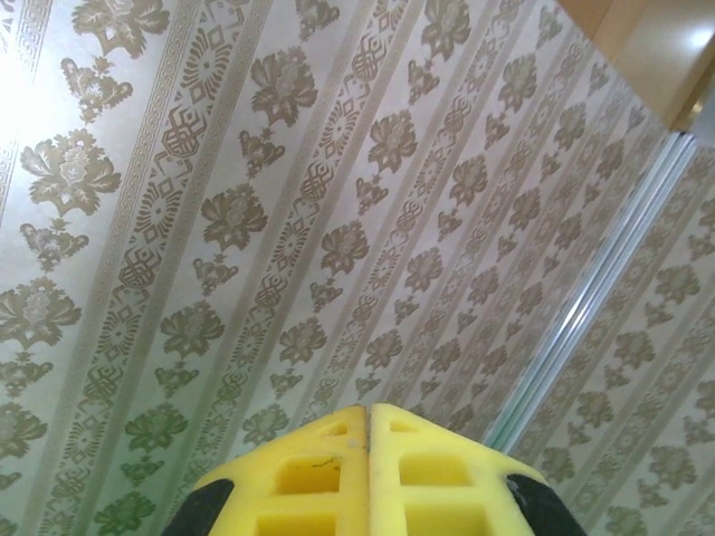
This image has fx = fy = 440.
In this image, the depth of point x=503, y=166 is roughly 599 mm.
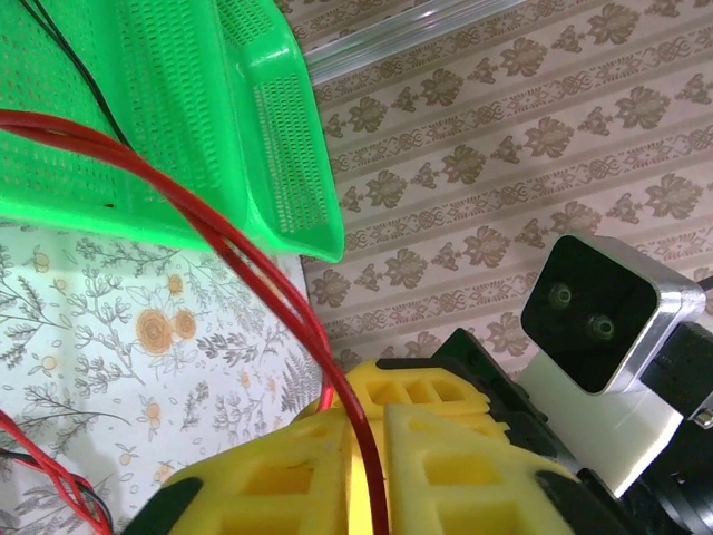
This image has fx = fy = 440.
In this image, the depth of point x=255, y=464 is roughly 72 mm.
